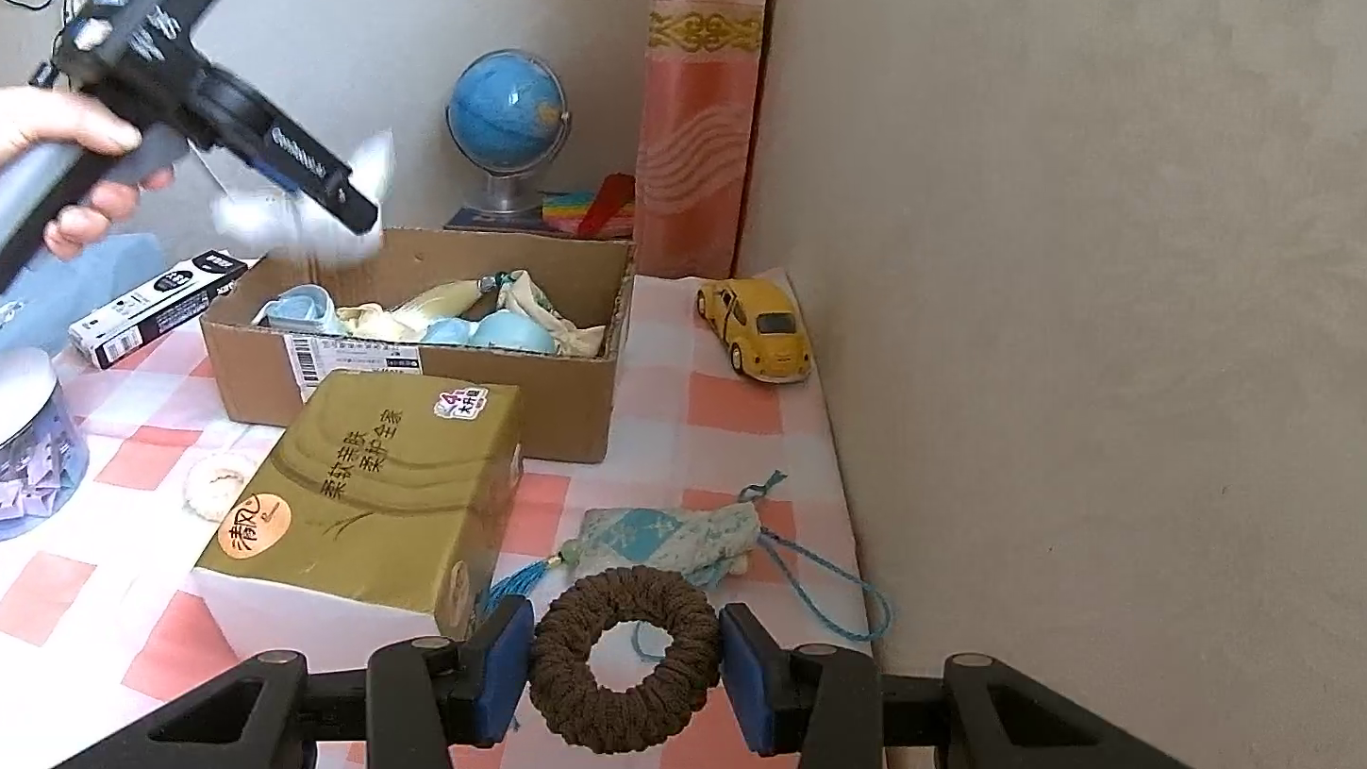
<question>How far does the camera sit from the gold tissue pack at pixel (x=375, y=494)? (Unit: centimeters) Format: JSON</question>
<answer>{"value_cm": 24.4}</answer>
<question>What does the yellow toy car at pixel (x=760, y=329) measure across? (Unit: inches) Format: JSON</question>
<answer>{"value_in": 2.0}</answer>
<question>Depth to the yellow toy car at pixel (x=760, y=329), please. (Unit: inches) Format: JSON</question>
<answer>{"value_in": 16.8}</answer>
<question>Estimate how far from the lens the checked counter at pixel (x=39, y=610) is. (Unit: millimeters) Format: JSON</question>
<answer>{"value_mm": 245}</answer>
